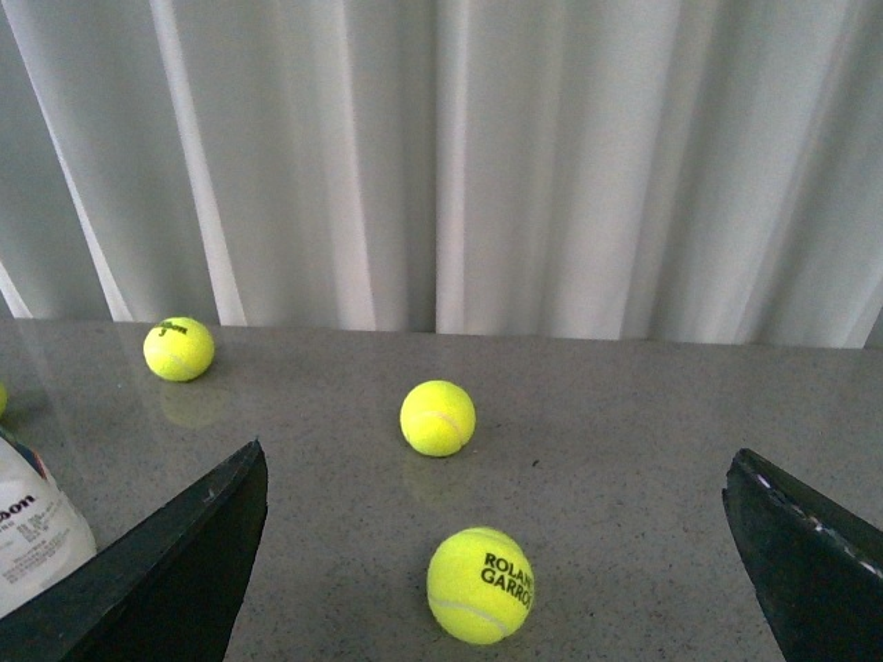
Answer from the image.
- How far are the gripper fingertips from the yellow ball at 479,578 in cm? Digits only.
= 24.5
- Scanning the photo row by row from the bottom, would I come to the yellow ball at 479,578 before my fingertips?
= yes
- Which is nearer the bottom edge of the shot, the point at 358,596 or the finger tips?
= the point at 358,596
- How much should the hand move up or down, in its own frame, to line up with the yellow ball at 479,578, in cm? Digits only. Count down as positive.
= 20.8
